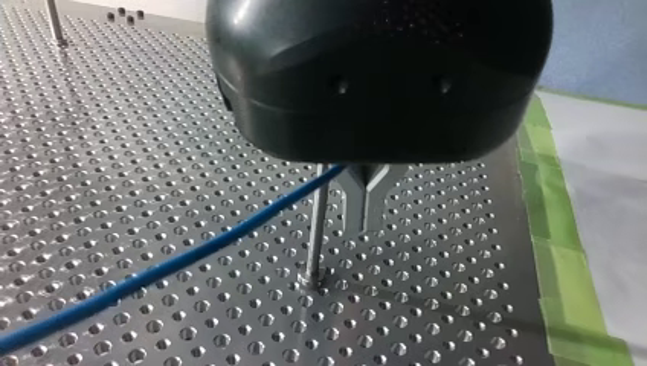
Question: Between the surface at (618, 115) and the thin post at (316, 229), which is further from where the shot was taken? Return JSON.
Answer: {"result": "surface at (618, 115)"}

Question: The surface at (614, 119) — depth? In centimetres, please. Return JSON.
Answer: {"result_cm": 58.7}

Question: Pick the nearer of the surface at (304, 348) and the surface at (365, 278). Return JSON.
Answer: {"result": "surface at (304, 348)"}

